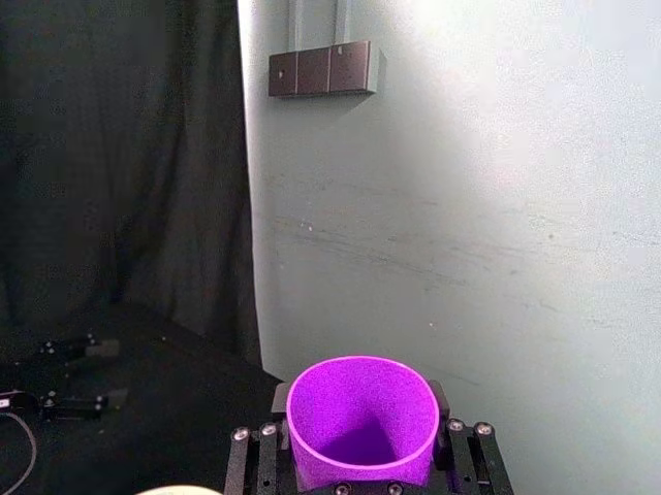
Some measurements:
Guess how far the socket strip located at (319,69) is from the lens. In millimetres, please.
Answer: 823 millimetres
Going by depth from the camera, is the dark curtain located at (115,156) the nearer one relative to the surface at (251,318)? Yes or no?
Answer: Yes
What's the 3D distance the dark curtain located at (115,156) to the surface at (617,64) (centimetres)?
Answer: 89.0 centimetres
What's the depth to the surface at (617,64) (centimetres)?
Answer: 55.4 centimetres
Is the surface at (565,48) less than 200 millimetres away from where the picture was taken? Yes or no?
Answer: No
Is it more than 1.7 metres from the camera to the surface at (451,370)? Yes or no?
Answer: No
